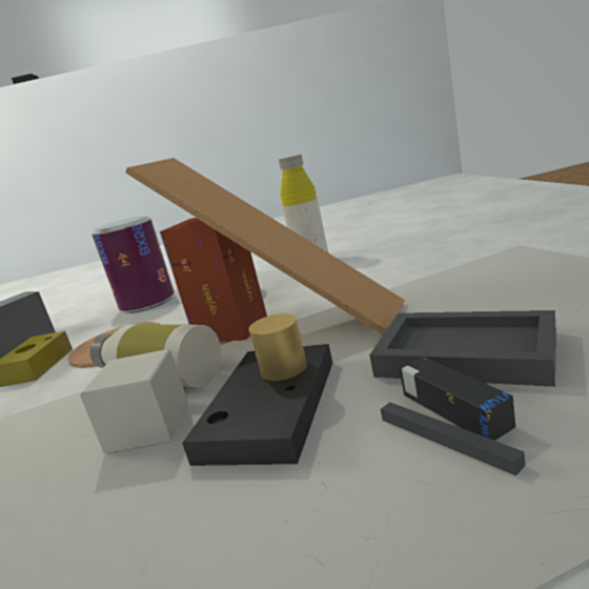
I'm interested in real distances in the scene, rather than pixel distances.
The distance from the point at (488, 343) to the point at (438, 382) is 7 cm.
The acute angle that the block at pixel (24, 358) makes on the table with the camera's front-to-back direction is 8 degrees.
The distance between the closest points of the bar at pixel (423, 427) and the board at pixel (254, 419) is 4 cm.
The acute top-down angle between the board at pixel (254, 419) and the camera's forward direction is 19 degrees.
